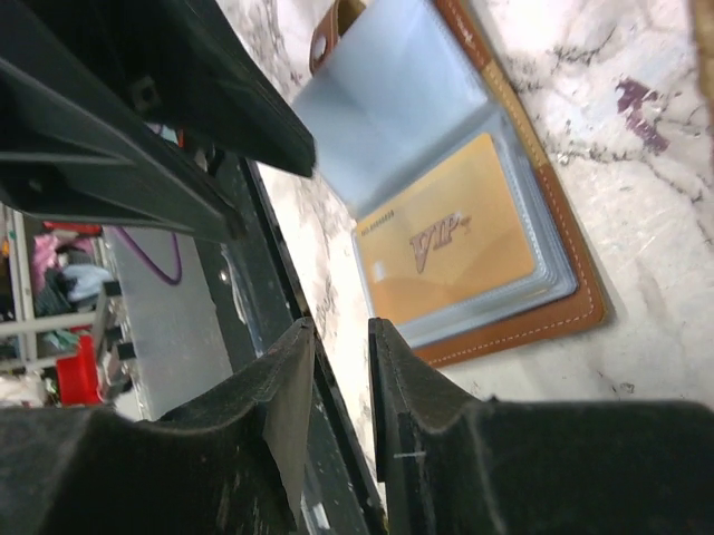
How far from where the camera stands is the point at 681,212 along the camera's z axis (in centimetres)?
12.5

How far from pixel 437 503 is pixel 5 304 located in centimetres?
237.0

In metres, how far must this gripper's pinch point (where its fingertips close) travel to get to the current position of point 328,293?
0.12

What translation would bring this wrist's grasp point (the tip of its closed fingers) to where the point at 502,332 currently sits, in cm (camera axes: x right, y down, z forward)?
(5.9, 0.4, 1.5)

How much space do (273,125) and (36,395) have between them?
1004 mm

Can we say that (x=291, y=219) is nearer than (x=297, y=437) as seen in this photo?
No

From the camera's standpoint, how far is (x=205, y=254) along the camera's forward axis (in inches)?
16.38

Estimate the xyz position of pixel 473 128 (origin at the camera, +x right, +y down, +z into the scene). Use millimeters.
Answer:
(44, -56, 170)

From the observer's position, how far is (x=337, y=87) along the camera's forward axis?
193 mm

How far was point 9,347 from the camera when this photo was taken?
195.6 centimetres

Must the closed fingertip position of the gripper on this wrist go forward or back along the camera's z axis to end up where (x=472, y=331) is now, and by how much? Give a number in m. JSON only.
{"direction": "forward", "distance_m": 0.023}

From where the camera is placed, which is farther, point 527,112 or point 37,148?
point 527,112

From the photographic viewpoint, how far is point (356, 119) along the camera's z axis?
0.20 m

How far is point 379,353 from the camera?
0.363ft

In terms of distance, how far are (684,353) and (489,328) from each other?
0.06 meters

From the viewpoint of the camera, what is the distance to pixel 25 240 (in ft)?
6.08

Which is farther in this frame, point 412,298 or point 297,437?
point 412,298

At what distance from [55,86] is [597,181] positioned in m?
0.16

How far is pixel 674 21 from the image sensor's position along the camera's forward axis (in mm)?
121

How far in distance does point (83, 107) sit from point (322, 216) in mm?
158

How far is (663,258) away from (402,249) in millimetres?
97

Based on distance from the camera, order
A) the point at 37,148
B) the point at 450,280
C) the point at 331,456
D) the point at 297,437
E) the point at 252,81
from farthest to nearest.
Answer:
the point at 331,456 → the point at 450,280 → the point at 252,81 → the point at 37,148 → the point at 297,437

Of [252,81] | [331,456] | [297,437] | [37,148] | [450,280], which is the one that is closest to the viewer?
[297,437]

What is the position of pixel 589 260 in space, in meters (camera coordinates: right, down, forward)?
(0.077, -0.004, 0.146)

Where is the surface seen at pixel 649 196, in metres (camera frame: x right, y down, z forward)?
(0.087, -0.022, 0.130)

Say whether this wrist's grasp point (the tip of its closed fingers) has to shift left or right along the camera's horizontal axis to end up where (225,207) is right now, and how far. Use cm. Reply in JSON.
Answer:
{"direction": "left", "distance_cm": 3.4}

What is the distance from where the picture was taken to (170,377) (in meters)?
0.57
